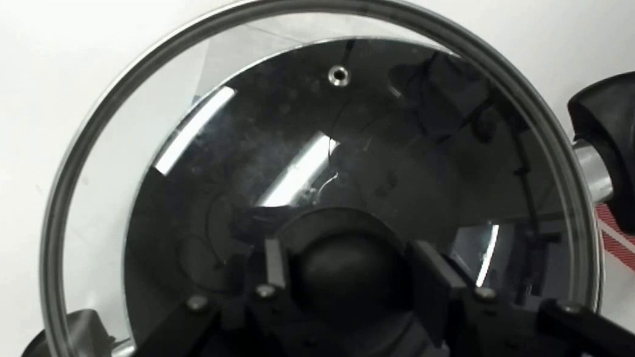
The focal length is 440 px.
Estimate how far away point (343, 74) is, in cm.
21.9
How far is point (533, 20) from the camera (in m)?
0.333
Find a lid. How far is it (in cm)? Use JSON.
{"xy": [296, 111], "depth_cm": 22.0}
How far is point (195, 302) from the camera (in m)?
0.118
